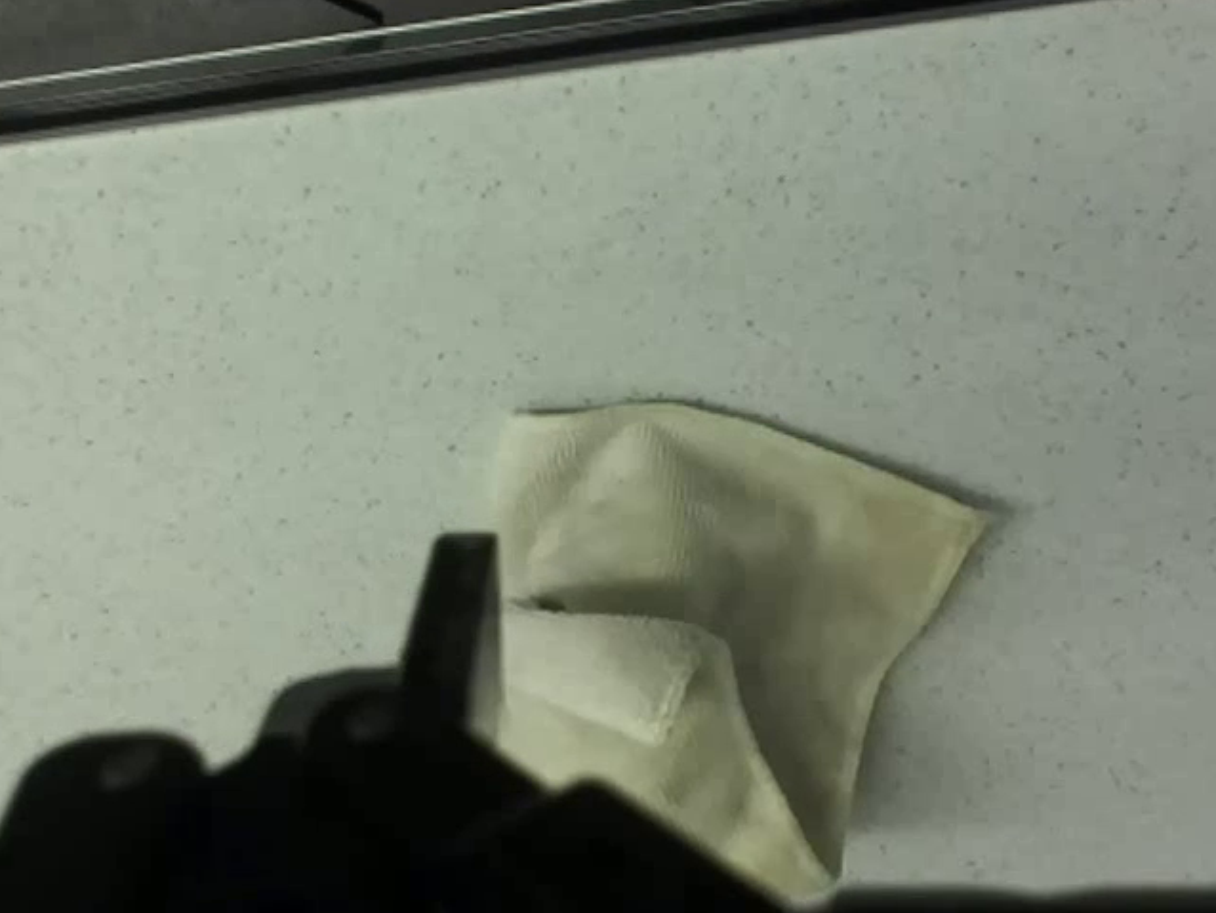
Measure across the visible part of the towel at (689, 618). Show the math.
True size ≈ 12.9 cm
Endpoints: (496, 534), (875, 699)
Size in pixels = √((875 - 496)² + (699 - 534)²) = 413 px
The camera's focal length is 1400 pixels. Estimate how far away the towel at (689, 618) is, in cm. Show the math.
Distance from the camera = focal length × true size / size in pixels = 1400 × 12.9 / 413 = 43.7 cm
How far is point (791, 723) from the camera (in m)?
0.425
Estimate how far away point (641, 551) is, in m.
0.406
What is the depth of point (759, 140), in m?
0.384
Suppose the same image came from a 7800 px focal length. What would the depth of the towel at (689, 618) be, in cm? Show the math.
Distance from the camera = focal length × true size / size in pixels = 7800 × 12.9 / 413 = 243.6 cm
